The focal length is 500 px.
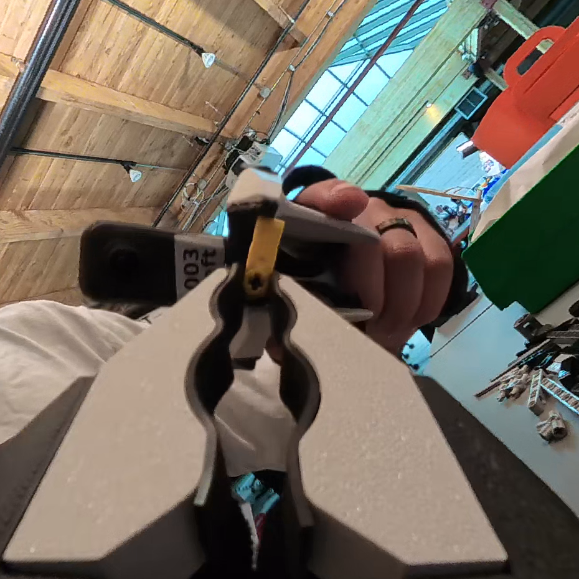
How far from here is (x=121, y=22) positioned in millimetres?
3695

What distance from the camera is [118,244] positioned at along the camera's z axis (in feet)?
0.881

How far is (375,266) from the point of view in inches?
9.13

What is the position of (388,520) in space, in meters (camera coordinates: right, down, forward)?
(0.013, 0.032, 0.067)

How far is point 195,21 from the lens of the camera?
430.2 centimetres

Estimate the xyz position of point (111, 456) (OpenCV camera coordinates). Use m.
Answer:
(-0.028, 0.027, 0.075)

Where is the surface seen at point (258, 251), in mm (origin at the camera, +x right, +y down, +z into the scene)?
(-9, -9, 137)

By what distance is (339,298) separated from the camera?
23.0 cm

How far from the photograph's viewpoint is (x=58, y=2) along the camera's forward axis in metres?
2.694

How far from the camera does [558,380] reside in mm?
341

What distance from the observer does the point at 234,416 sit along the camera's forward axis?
1.503ft

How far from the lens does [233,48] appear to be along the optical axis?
4.960 meters
